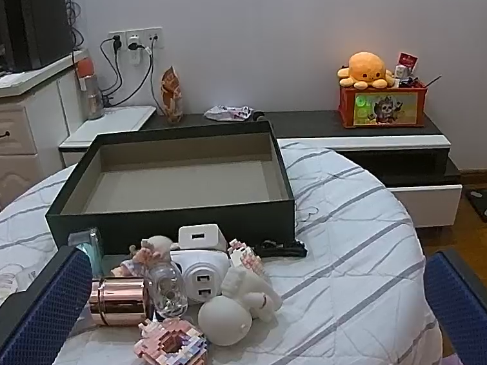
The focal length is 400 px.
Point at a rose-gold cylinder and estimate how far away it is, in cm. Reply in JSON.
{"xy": [119, 301], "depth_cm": 31.6}
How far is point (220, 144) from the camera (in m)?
0.63
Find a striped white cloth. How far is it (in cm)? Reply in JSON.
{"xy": [327, 336], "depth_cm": 30.7}
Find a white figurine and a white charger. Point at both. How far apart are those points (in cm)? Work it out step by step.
White figurine: pixel (237, 304), depth ≈ 31.4 cm
White charger: pixel (200, 236), depth ≈ 37.7 cm
Gap across the image ≈ 5.8 cm
Depth gap = 37.7 - 31.4 = 6.3 cm
Straight-line distance = sqrt(gap across the image^2 + depth gap^2) = sqrt(5.8^2 + 6.3^2) = 8.6 cm
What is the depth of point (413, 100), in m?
1.45
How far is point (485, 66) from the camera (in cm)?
159.3
